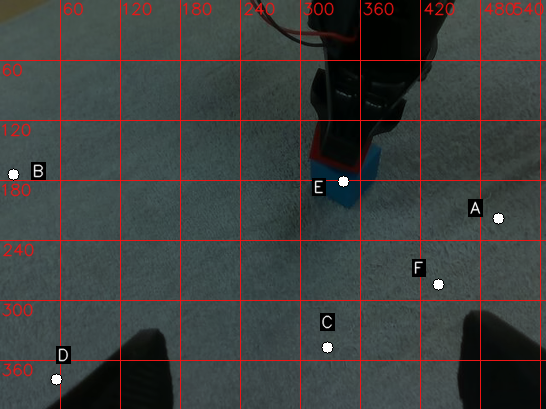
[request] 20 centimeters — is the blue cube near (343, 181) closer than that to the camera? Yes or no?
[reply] no
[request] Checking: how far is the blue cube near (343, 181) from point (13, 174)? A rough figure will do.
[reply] 26 centimeters
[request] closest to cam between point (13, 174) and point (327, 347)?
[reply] point (327, 347)
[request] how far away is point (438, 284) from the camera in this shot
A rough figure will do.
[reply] 34 centimeters
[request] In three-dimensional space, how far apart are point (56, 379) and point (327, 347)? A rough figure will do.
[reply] 17 centimeters
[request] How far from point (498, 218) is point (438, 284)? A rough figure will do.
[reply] 7 centimeters
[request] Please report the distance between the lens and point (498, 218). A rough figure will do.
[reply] 36 centimeters
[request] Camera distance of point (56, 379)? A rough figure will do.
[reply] 33 centimeters
